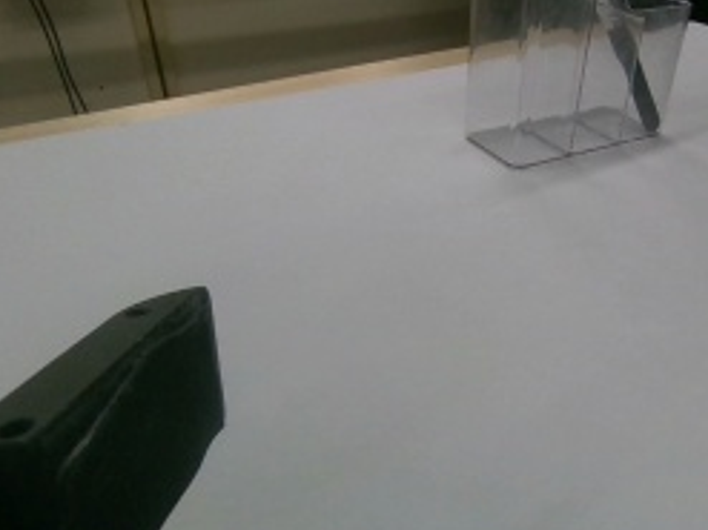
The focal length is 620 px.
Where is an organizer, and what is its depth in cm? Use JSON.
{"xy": [574, 47], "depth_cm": 34.3}
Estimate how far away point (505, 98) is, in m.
0.355
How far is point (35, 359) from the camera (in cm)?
22.6
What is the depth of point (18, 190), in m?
0.326
